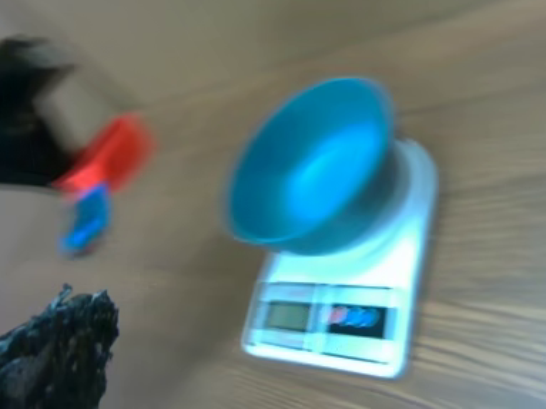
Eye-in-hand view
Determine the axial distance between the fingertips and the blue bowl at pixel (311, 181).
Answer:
33.3 centimeters
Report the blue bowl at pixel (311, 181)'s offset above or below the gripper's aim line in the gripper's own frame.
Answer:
down by 14.7 centimeters
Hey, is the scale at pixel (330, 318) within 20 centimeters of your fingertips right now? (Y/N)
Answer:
N
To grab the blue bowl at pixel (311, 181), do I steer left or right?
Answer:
left
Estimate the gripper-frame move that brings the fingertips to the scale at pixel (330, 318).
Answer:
left by 1.3 centimeters, down by 20.9 centimeters, forward by 21.3 centimeters
